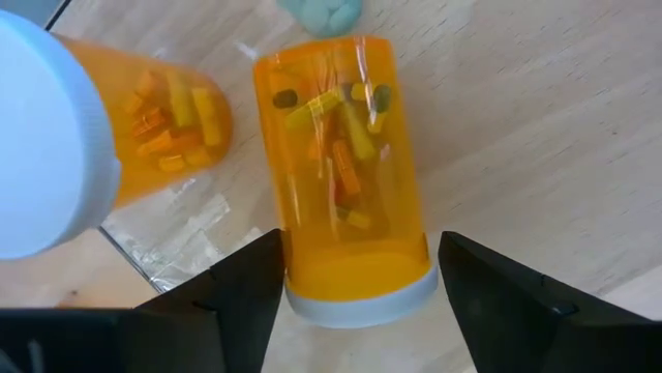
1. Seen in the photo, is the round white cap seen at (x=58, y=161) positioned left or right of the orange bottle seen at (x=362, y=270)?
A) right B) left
B) left
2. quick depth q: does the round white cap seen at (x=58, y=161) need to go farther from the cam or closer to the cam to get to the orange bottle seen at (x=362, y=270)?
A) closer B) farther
B) farther
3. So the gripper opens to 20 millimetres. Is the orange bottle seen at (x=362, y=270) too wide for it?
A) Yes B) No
A) Yes
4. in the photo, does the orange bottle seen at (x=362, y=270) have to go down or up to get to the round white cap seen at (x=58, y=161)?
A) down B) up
B) up
